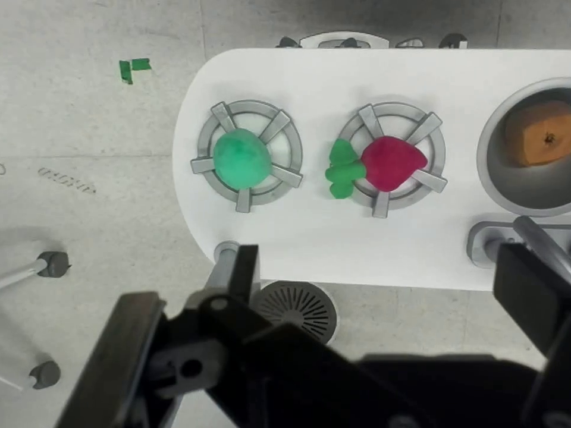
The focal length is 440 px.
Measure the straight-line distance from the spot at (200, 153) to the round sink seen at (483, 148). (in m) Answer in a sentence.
A straight line from the spot at (200, 153) to the round sink seen at (483, 148) would be 0.349 m long.
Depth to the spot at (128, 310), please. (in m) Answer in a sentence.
In this image, the depth of the spot at (128, 310) is roughly 0.110 m.
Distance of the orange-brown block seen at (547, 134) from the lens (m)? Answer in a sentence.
The camera is separated from the orange-brown block seen at (547, 134) by 0.499 m.
